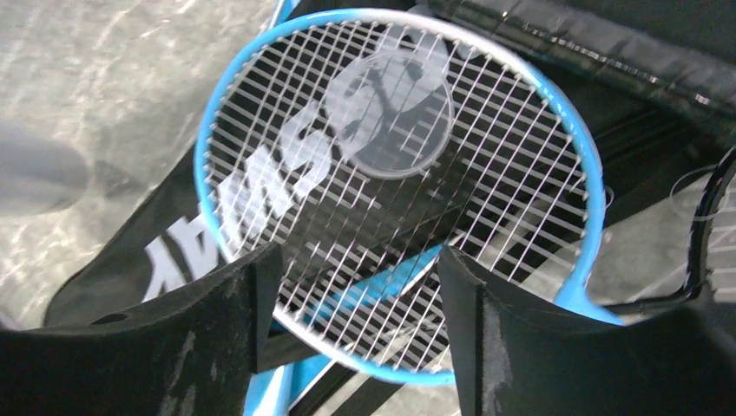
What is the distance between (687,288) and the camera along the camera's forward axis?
0.18 m

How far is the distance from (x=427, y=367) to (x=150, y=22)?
0.35 meters

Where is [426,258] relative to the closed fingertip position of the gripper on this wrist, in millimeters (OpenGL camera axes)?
(35, -11, -66)

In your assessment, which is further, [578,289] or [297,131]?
[297,131]

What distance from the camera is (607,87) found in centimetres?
16.8

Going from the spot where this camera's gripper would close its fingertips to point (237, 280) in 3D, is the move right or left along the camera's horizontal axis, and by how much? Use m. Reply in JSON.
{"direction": "left", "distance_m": 0.033}

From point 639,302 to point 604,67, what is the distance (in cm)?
11.8

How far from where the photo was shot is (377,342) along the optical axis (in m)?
0.23

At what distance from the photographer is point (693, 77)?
147 millimetres

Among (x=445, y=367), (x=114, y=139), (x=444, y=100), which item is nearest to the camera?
(x=444, y=100)

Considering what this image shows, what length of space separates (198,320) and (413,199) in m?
0.15

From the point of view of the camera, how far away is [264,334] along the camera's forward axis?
0.416 ft

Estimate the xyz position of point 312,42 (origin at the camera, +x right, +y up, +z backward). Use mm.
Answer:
(-39, 103, -235)

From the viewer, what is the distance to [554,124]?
193 millimetres

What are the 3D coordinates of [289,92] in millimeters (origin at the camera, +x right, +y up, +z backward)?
(-56, 74, -245)

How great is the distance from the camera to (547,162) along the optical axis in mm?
192

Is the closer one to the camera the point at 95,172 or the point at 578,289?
the point at 578,289

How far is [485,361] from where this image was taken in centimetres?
8.6

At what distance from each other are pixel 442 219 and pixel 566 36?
4.10 inches

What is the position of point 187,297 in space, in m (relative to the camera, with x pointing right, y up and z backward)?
(-0.046, -0.023, -0.092)

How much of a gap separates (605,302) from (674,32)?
140 millimetres

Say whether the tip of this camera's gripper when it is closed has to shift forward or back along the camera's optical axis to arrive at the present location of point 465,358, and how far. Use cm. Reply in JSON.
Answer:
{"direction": "back", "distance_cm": 4.5}

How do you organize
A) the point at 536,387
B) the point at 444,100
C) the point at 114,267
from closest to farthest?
the point at 536,387 → the point at 444,100 → the point at 114,267

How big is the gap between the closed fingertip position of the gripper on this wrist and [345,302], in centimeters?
8.9

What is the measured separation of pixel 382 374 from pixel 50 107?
41.0cm

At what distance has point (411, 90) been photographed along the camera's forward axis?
21.6 centimetres

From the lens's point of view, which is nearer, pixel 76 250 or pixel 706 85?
pixel 706 85
